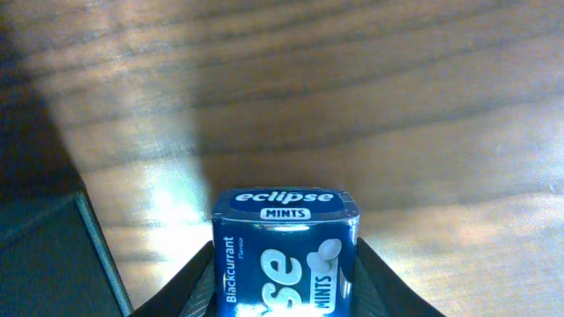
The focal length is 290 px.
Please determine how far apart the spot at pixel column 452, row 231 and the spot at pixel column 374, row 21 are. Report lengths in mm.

74mm

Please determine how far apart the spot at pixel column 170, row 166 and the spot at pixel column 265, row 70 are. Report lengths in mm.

44mm

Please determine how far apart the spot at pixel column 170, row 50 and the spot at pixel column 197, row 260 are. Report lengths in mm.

60mm

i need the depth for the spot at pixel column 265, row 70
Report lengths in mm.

83mm

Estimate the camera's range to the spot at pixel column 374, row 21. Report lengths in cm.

7.8cm

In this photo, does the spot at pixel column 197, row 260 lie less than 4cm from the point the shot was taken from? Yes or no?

No

